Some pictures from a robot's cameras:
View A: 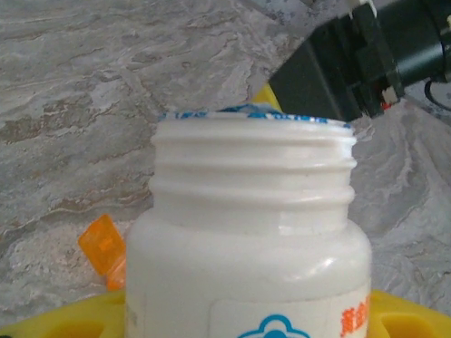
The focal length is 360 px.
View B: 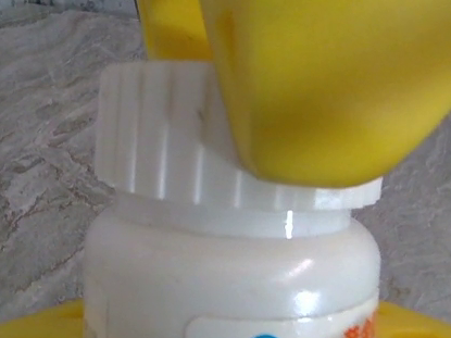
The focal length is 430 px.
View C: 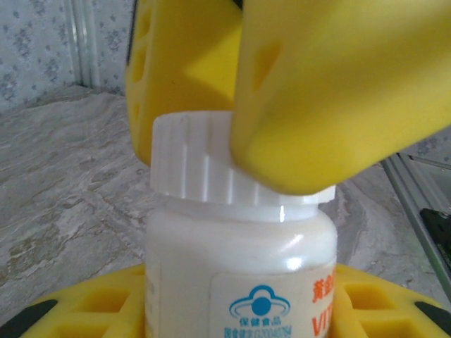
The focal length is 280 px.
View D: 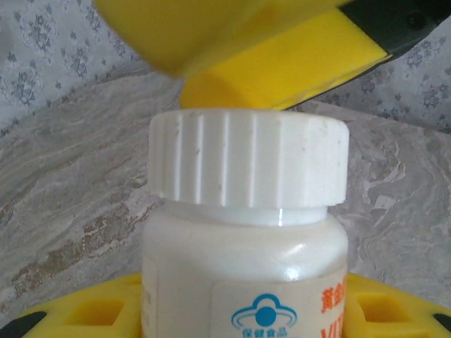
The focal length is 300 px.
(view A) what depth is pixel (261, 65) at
52.0 cm
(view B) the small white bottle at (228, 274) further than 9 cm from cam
no
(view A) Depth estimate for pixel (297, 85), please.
22.0 cm
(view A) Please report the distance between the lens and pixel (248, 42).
54.7 cm
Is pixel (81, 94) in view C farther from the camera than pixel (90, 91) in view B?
yes
